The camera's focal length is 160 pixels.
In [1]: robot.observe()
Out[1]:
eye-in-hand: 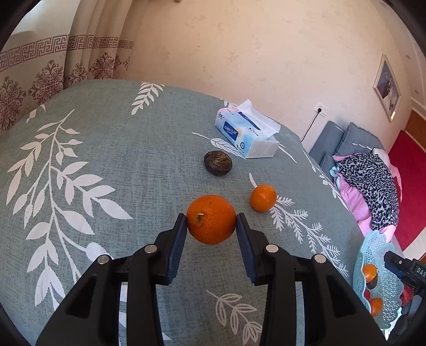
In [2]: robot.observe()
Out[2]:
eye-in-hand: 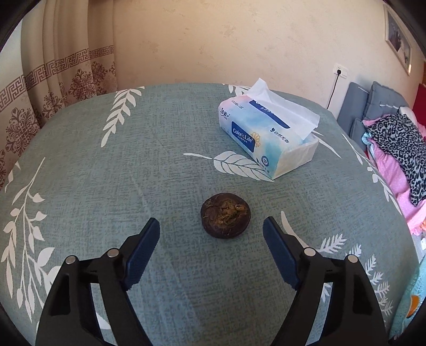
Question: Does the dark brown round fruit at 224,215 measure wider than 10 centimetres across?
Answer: No

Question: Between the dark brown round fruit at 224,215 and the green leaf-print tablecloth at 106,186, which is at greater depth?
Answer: The green leaf-print tablecloth is deeper.

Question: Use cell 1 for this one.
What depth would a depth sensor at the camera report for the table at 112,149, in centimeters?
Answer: Roughly 20.1 centimetres from the viewpoint.

